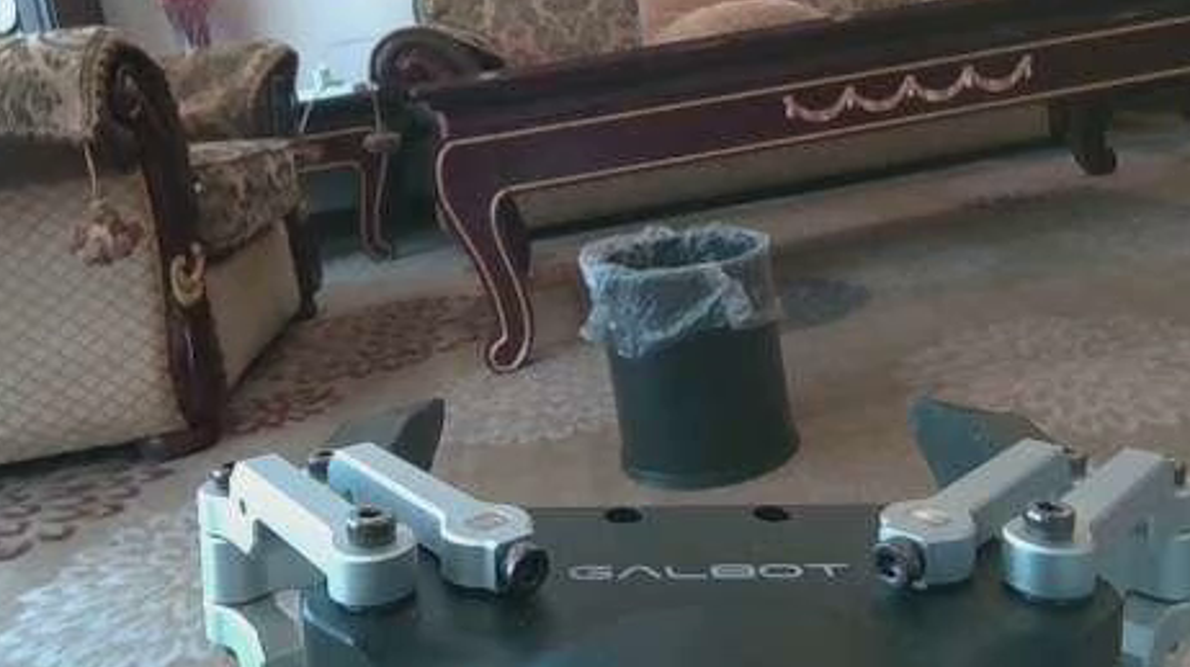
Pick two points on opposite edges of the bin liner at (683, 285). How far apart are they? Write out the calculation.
Real size ≈ 21.7 cm
Endpoints: (591, 301), (771, 271)
Size in the image = √((771 − 591)² + (301 − 271)²) = 182 px
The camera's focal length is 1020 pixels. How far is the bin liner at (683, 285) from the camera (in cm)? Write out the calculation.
Depth = focal length × real size ÷ size in the image = 1020 × 21.7 ÷ 182 = 121.6 cm
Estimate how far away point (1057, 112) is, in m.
3.002
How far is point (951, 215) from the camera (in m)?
2.445
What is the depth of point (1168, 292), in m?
1.619
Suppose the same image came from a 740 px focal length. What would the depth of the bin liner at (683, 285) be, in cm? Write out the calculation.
Depth = focal length × real size ÷ size in the image = 740 × 21.7 ÷ 182 = 88.2 cm
